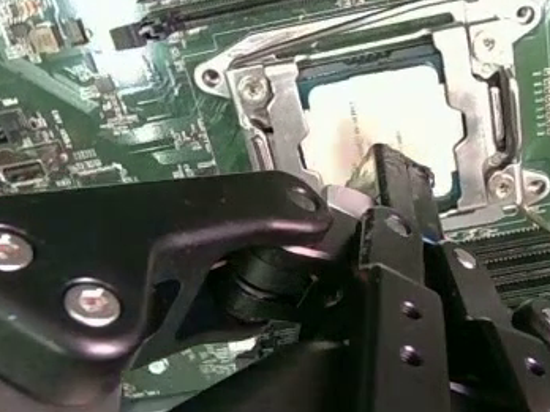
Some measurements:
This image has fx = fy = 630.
Can you tell how much farther the camera is from the spot at (215, 212) than from the spot at (8, 382) in inches? Answer: 1.1 inches
I'm trying to figure out if the spot at (354, 198) or the cpu at (375, 112) is closer to the camera. Which? Answer: the spot at (354, 198)
Is the spot at (95, 330) less than 5 inches out from the lens? (yes/no) Answer: yes
Which is the more distant of the spot at (171, 319) and the spot at (45, 267)? Answer: the spot at (171, 319)
The spot at (13, 400) is less than 6 inches from camera, true? (yes/no) Answer: yes
